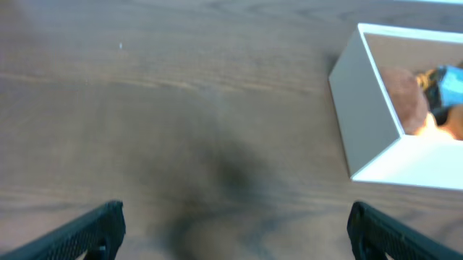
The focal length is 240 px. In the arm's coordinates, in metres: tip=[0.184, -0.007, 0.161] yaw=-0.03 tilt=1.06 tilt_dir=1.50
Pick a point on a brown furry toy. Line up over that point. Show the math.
Brown furry toy: pixel (407, 97)
Spot straight below the gripper: below the picture
Error right in the picture ~ 0.213 m
Error up in the picture ~ 0.162 m
Picture right, in the arm's axes = (cos(yaw), sin(yaw)) = (cos(-0.03), sin(-0.03)) = (1.000, -0.030)
Picture up, in the arm's axes = (-sin(yaw), cos(yaw)) = (0.030, 1.000)
Move = error right * picture right + error up * picture up = 0.213 * (1.000, -0.030) + 0.162 * (0.030, 1.000) = (0.218, 0.156) m
Target = tip + move = (0.184, -0.007) + (0.218, 0.156) = (0.402, 0.149) m
Distance to move = sqrt(0.218**2 + 0.156**2) = 0.268 m
Lined up before the move (within 0.02 m)? 0.268 >= 0.02, so no
